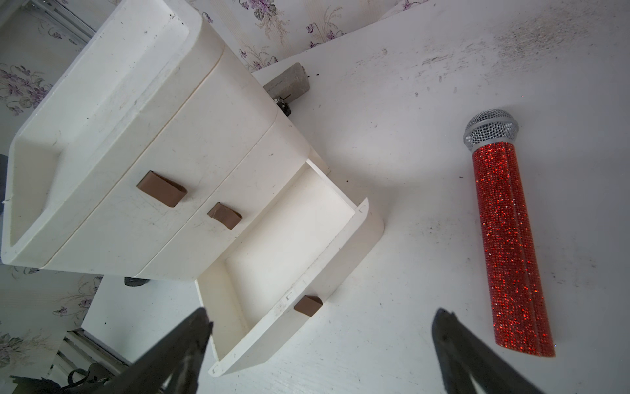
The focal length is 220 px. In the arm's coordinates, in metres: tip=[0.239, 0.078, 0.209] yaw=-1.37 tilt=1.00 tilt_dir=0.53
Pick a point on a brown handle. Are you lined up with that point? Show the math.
Brown handle: pixel (160, 187)
Where the gripper would land if it went straight down: (396, 317)
Gap right in the image ≈ -0.174 m
Gap up in the image ≈ 0.105 m
Image right, in the arm's axes = (cos(yaw), sin(yaw)) = (cos(-1.37), sin(-1.37)) = (0.199, -0.980)
Image up, in the arm's axes = (-sin(yaw), cos(yaw)) = (0.980, 0.199)
Move = gap right · image right + gap up · image up = -0.174 · (0.199, -0.980) + 0.105 · (0.980, 0.199) = (0.068, 0.191) m
New position = tip + move = (0.239, 0.078) + (0.068, 0.191) = (0.307, 0.269) m
Length of the move = √(0.068² + 0.191²) = 0.203 m
Lined up (within 0.02 m)? 0.203 ≥ 0.02, so no
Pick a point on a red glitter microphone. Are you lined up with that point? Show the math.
Red glitter microphone: pixel (519, 312)
Where the gripper would land if it went straight down: (396, 317)
Gap right in the image ≈ 0.107 m
Gap up in the image ≈ 0.006 m
Image right, in the arm's axes = (cos(yaw), sin(yaw)) = (cos(-1.37), sin(-1.37)) = (0.199, -0.980)
Image up, in the arm's axes = (-sin(yaw), cos(yaw)) = (0.980, 0.199)
Move = gap right · image right + gap up · image up = 0.107 · (0.199, -0.980) + 0.006 · (0.980, 0.199) = (0.027, -0.104) m
New position = tip + move = (0.239, 0.078) + (0.027, -0.104) = (0.266, -0.026) m
Length of the move = √(0.027² + (-0.104)²) = 0.107 m
Lined up (within 0.02 m)? 0.107 ≥ 0.02, so no
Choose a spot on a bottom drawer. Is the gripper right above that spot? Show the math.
Bottom drawer: pixel (292, 257)
Where the gripper would land if it went straight down: (396, 317)
Gap right in the image ≈ -0.146 m
Gap up in the image ≈ 0.077 m
Image right, in the arm's axes = (cos(yaw), sin(yaw)) = (cos(-1.37), sin(-1.37)) = (0.199, -0.980)
Image up, in the arm's axes = (-sin(yaw), cos(yaw)) = (0.980, 0.199)
Move = gap right · image right + gap up · image up = -0.146 · (0.199, -0.980) + 0.077 · (0.980, 0.199) = (0.046, 0.158) m
New position = tip + move = (0.239, 0.078) + (0.046, 0.158) = (0.285, 0.236) m
Length of the move = √(0.046² + 0.158²) = 0.165 m
Lined up (within 0.02 m)? 0.165 ≥ 0.02, so no
